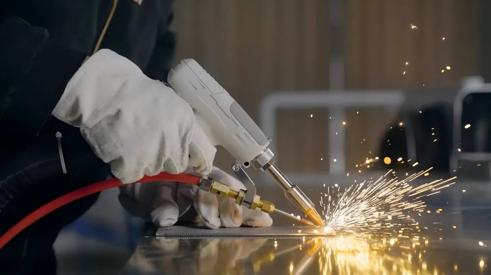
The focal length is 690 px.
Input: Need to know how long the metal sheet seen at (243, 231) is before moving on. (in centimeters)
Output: About 24.9 centimeters
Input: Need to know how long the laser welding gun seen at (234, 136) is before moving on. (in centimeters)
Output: About 28.8 centimeters
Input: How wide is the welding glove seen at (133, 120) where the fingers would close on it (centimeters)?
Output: About 11.7 centimeters
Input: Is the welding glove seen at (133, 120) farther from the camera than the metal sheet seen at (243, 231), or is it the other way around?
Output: The metal sheet
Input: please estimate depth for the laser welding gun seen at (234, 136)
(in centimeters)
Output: About 92.7 centimeters
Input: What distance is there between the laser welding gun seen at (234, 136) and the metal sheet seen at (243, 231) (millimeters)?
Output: About 140 millimeters
